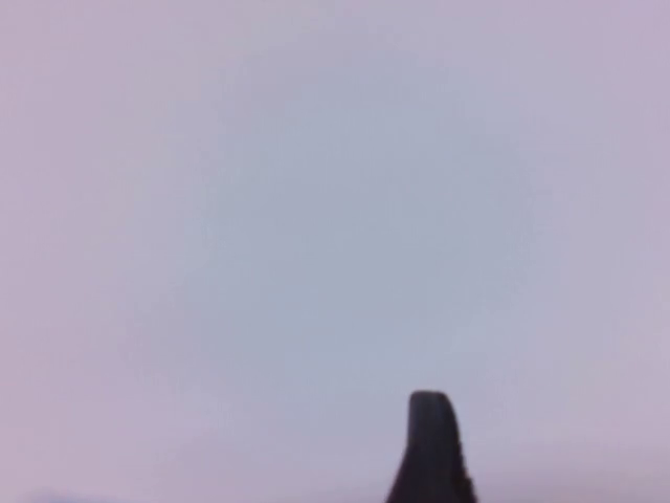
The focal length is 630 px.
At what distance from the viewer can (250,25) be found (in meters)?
0.269

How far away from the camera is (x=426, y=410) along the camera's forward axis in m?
0.107
